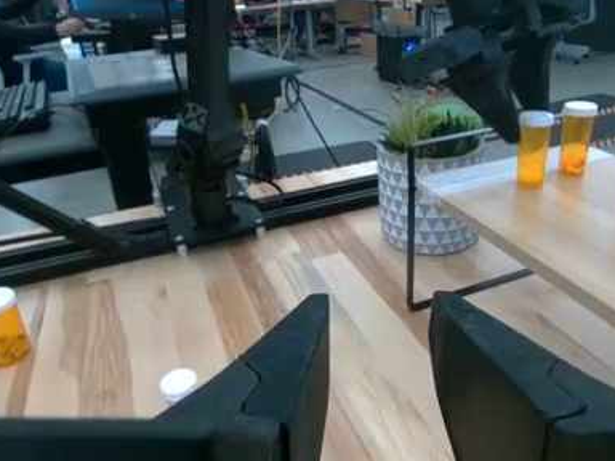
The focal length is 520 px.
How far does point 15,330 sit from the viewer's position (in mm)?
527

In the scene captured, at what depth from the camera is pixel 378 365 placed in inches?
18.73

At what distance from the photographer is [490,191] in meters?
0.440

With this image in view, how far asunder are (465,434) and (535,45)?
1.338 ft

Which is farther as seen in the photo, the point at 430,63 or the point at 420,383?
the point at 420,383

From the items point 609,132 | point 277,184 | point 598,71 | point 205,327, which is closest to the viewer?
point 205,327

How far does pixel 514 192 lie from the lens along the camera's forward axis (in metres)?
0.433

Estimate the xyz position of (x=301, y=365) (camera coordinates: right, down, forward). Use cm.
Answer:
(-0.1, 1.9, 7.3)

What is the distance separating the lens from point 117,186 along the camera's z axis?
3.454 feet

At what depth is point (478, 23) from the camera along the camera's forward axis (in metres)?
0.388

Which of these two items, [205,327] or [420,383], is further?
[205,327]

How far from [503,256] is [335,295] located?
214 millimetres

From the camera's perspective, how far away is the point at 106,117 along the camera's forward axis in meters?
0.999

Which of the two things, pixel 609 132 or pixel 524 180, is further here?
pixel 609 132

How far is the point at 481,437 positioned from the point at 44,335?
586mm

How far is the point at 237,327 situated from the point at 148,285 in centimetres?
15.6

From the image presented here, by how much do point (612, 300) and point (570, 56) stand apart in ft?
20.214

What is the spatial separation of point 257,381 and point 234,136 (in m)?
0.618

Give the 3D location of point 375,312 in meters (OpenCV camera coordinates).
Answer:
(0.072, 0.087, 0.546)

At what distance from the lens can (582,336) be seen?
48.1 cm

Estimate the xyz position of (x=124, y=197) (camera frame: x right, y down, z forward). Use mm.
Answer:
(-366, -66, 1064)

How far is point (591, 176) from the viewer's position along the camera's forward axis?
0.449 m

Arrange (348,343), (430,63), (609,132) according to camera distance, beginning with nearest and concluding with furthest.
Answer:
(430,63) → (348,343) → (609,132)
